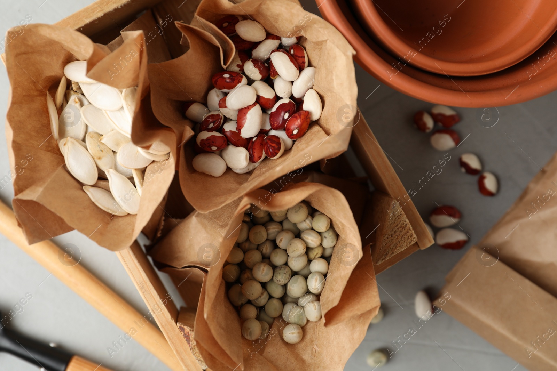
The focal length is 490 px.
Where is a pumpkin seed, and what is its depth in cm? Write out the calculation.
Pixel: (80, 163)
Edges: (67, 139), (92, 184)
Size in the image = √((92 − 67)² + (184 − 139)²) = 51 px
Actual size ≈ 2.0 cm
Depth = focal length × actual size ÷ size in the image = 490 × 2.0 ÷ 51 = 19.2 cm
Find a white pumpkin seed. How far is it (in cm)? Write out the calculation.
Pixel: (52, 115)
Edges: (48, 91), (57, 141)
Size in the image = √((57 − 48)² + (141 − 91)²) = 51 px
Actual size ≈ 2.0 cm
Depth = focal length × actual size ÷ size in the image = 490 × 2.0 ÷ 51 = 19.2 cm
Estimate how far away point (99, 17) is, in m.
0.20
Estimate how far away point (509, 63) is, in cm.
18.4
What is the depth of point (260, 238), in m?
0.22
